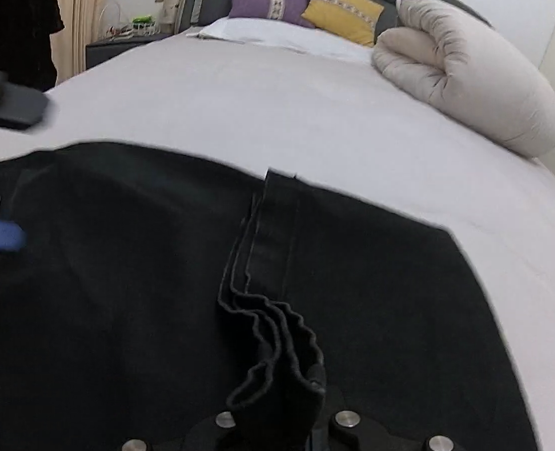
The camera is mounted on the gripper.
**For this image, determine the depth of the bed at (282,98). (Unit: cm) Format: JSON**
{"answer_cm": 50.2}

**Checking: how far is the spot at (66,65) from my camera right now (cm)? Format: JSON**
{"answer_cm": 130.7}

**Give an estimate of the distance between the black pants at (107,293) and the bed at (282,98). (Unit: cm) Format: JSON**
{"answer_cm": 44.7}

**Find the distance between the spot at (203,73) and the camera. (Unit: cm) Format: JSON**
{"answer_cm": 57.8}

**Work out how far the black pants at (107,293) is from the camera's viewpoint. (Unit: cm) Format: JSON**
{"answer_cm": 15.0}

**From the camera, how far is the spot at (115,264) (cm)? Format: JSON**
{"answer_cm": 16.8}

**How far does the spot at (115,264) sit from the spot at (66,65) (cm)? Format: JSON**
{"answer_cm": 187.7}

